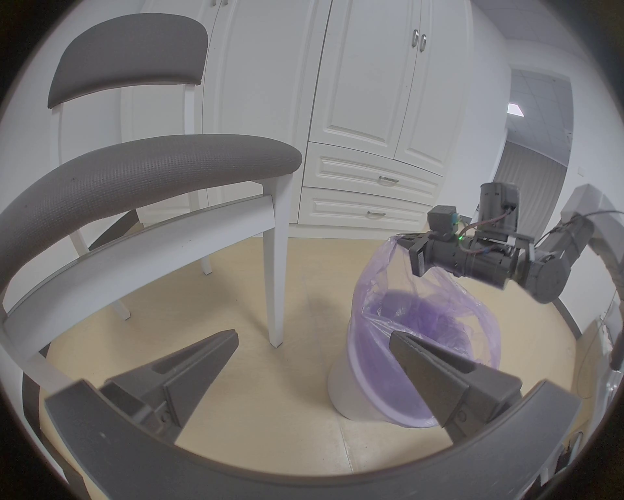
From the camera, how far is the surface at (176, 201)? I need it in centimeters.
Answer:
59.7 centimeters
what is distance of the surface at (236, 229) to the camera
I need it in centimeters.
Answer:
15.6 centimeters
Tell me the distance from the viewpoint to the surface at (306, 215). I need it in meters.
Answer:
0.772 meters
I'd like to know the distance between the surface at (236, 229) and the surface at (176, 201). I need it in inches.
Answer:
27.8 inches
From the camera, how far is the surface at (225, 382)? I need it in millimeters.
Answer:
298 millimeters
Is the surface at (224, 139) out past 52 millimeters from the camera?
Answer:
Yes
